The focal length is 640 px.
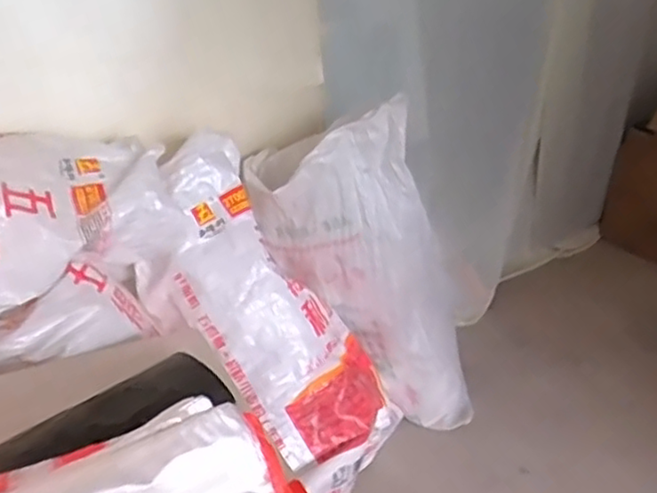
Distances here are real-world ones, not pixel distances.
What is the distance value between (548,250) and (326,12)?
124.2cm

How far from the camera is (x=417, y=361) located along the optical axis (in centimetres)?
138.9

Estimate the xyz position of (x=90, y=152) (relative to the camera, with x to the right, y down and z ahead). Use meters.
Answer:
(-0.403, -0.159, 1.106)

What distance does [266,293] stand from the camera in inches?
45.37

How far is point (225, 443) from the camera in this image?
0.557 meters

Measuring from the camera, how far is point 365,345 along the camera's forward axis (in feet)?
4.504

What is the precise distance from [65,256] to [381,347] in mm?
670

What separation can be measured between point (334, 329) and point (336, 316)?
5.7 cm

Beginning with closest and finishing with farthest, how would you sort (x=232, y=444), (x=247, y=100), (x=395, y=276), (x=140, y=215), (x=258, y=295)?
1. (x=232, y=444)
2. (x=140, y=215)
3. (x=258, y=295)
4. (x=395, y=276)
5. (x=247, y=100)

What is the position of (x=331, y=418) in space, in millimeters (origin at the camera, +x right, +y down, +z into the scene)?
(5, 314, 1178)

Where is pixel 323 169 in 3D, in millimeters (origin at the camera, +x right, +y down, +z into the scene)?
(-9, -140, 1172)

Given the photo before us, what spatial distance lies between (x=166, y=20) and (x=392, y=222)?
63.3cm

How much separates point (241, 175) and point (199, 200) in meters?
0.123

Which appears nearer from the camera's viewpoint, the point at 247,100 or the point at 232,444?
the point at 232,444

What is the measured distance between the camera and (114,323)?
1.042 m

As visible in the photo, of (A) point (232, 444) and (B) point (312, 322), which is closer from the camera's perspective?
(A) point (232, 444)

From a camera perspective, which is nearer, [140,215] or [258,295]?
[140,215]

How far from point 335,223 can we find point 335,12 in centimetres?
59.6

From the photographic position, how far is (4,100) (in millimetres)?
1364

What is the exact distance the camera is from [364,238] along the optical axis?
125.2 cm

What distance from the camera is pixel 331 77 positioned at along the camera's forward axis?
161.7cm

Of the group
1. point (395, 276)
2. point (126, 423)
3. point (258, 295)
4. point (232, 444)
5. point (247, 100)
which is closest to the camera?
point (232, 444)

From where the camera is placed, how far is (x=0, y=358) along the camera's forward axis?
0.967 m
